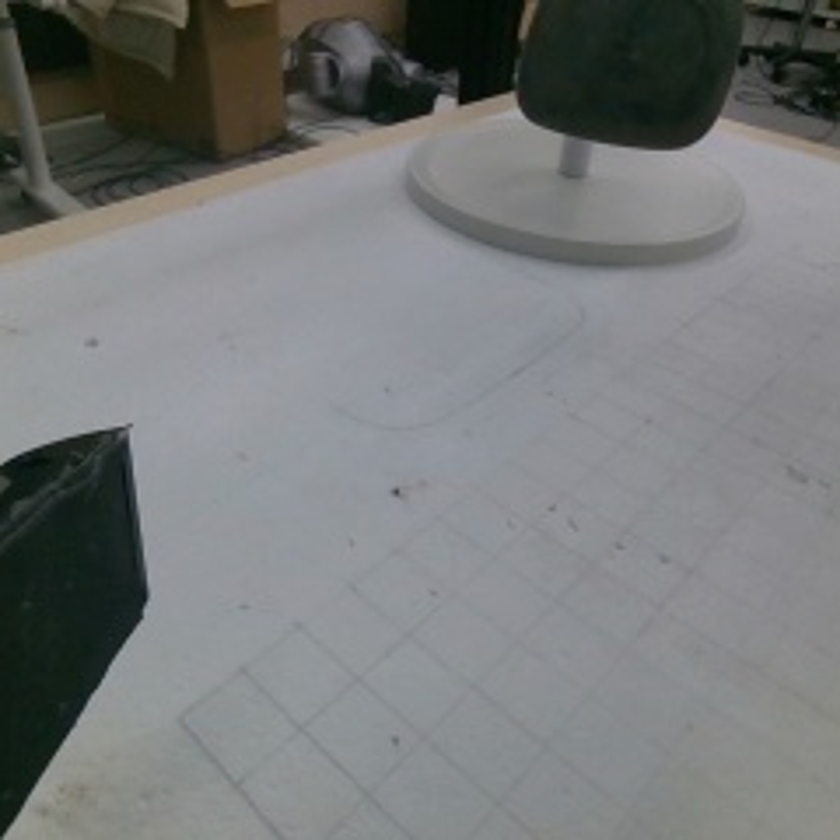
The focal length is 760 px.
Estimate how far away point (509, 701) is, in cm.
19.9
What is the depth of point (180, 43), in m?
2.010
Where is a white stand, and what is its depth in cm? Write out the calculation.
Location: (645, 208)
Edge pixels: (409, 166), (736, 227)
Size in pixels = sqrt((736 - 409)^2 + (227 - 166)^2) = 333 px
Actual size ≈ 19.4 cm
Distance from the camera = focal length * actual size / size in pixels = 760 * 19.4 / 333 = 44.3 cm
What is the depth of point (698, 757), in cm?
18.9
